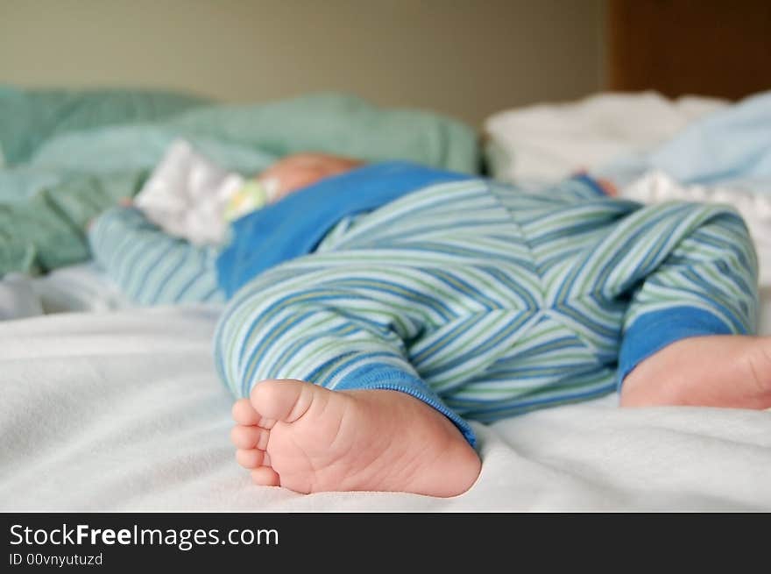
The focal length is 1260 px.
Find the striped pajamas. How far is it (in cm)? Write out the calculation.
Location: (492, 296)
Edge pixels: (137, 283), (755, 265)
Size in pixels = √((755 - 137)² + (283 - 265)²) = 618 px
True size ≈ 30.2 cm
Depth = focal length × true size / size in pixels = 1260 × 30.2 / 618 = 61.6 cm
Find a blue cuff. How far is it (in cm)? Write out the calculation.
Location: (403, 386)
Edge pixels: (356, 370), (473, 431)
Size in pixels = √((473 - 356)² + (431 - 370)²) = 132 px
True size ≈ 5.5 cm
Depth = focal length × true size / size in pixels = 1260 × 5.5 / 132 = 52.5 cm
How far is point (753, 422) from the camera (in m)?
0.511
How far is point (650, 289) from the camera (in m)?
0.630
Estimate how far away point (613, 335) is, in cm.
63.5
